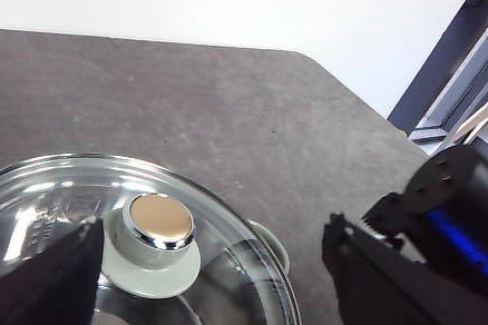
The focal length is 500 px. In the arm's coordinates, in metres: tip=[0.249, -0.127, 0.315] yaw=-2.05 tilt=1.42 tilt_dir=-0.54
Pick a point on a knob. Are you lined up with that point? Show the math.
Knob: pixel (159, 222)
Spot straight below the gripper: below the image
Offset right in the image ≈ 0.006 m
Offset up in the image ≈ 0.128 m
Image right, in the arm's axes = (cos(yaw), sin(yaw)) = (cos(-2.05), sin(-2.05)) = (-0.461, -0.887)
Image up, in the arm's axes = (-sin(yaw), cos(yaw)) = (0.887, -0.461)
Move = offset right · image right + offset up · image up = 0.006 · (-0.461, -0.887) + 0.128 · (0.887, -0.461) = (0.111, -0.064) m
Goal = tip + move = (0.249, -0.127) + (0.111, -0.064) = (0.360, -0.191) m
Distance to move = √(0.111² + (-0.064)²) = 0.128 m
Lined up (within 0.02 m)? 0.128 ≥ 0.02, so no
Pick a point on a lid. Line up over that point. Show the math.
Lid: pixel (19, 219)
Spot straight below the gripper: below the image
Offset right in the image ≈ -0.077 m
Offset up in the image ≈ 0.177 m
Image right, in the arm's axes = (cos(yaw), sin(yaw)) = (cos(-2.05), sin(-2.05)) = (-0.461, -0.887)
Image up, in the arm's axes = (-sin(yaw), cos(yaw)) = (0.887, -0.461)
Move = offset right · image right + offset up · image up = -0.077 · (-0.461, -0.887) + 0.177 · (0.887, -0.461) = (0.192, -0.013) m
Goal = tip + move = (0.249, -0.127) + (0.192, -0.013) = (0.441, -0.140) m
Distance to move = √(0.192² + (-0.013)²) = 0.192 m
Lined up already (within 0.02 m)? 0.192 ≥ 0.02, so no
